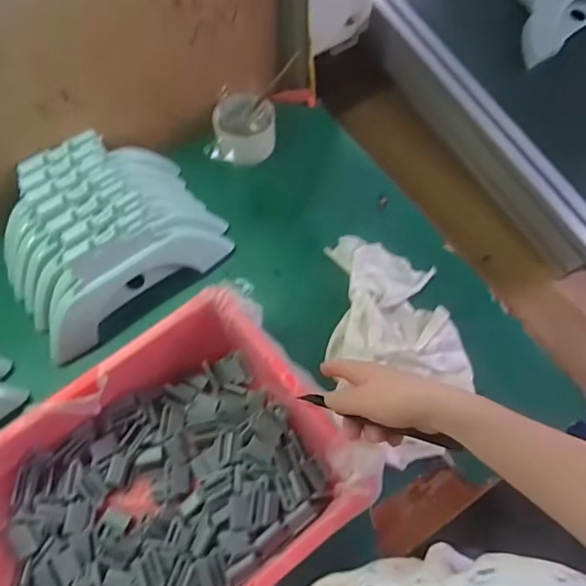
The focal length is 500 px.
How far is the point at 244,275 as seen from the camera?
748 millimetres

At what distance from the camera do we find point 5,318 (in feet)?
2.041

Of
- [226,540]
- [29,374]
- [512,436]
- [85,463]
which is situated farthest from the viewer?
[29,374]

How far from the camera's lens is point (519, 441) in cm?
38.7

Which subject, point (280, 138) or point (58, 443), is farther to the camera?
point (280, 138)

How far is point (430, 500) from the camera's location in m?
0.528

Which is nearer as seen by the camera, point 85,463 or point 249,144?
point 85,463

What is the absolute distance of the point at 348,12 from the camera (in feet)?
2.315

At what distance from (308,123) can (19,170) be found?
0.397m

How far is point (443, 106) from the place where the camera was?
73.9cm

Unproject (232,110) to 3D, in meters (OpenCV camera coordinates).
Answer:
(-0.083, -0.249, 0.673)

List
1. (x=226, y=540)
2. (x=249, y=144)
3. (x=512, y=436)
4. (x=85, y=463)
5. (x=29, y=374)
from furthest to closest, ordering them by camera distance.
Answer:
(x=249, y=144) > (x=29, y=374) > (x=85, y=463) > (x=226, y=540) > (x=512, y=436)

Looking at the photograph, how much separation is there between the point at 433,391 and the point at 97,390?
0.326 meters

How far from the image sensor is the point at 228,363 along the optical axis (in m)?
0.569

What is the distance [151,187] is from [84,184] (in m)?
0.090

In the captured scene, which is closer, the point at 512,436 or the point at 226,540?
the point at 512,436

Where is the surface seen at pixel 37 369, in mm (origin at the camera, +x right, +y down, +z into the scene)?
(-316, 95, 606)

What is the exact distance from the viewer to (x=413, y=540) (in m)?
0.513

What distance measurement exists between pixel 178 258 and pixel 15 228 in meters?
0.209

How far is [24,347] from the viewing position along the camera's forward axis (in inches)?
24.06

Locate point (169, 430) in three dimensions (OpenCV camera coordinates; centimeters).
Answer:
(-13.6, 15.2, 54.5)

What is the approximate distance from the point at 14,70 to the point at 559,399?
686mm

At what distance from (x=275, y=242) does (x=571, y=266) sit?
40.4cm
